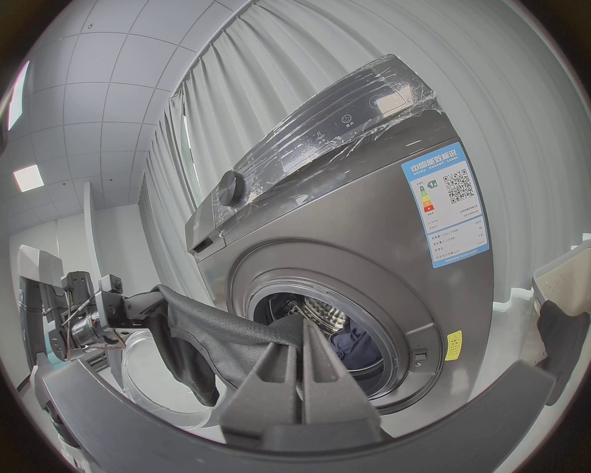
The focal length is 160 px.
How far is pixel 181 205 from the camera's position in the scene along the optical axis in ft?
4.819

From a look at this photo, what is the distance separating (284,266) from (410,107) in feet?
0.839

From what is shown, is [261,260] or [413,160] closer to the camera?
[413,160]

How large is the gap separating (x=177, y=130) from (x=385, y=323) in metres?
2.152

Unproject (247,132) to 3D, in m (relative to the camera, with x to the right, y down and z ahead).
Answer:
(-0.312, -0.675, 0.907)

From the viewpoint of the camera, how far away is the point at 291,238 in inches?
8.55

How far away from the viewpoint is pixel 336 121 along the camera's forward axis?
0.147 meters

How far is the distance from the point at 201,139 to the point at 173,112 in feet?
2.648

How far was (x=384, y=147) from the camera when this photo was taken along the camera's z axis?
133 millimetres

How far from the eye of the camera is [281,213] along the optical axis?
214 millimetres

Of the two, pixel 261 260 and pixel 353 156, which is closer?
pixel 353 156

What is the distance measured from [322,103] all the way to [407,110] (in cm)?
9.7

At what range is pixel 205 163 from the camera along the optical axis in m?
1.161

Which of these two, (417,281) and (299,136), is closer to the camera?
(417,281)

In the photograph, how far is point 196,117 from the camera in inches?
45.26

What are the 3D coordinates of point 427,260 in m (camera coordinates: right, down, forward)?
(0.136, 0.025, 0.135)

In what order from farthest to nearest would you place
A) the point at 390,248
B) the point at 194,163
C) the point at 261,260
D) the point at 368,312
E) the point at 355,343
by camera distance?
the point at 194,163 > the point at 355,343 > the point at 261,260 > the point at 368,312 > the point at 390,248

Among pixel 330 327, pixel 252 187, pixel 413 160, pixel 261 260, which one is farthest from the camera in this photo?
pixel 330 327

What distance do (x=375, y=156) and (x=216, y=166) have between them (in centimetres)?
127.3

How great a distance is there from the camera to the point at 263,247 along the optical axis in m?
0.263

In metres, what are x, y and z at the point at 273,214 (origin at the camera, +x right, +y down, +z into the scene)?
(-0.031, -0.030, 0.222)

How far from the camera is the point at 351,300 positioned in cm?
19.9

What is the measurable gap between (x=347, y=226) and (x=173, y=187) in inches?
78.63
